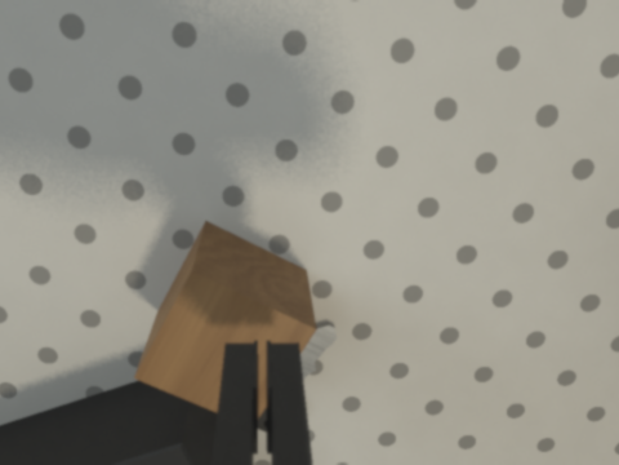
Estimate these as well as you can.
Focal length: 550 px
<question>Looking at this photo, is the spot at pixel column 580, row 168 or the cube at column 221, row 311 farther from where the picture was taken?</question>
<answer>the spot at pixel column 580, row 168</answer>
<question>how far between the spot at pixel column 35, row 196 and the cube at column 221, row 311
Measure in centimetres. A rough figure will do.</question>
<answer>approx. 7 cm</answer>
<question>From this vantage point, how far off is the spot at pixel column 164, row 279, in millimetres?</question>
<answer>approx. 183 mm</answer>
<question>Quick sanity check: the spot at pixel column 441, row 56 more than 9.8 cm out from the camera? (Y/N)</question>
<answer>Y</answer>
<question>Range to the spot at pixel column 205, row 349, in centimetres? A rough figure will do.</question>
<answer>approx. 15 cm</answer>
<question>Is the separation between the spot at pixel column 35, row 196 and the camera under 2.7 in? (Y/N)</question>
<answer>N</answer>
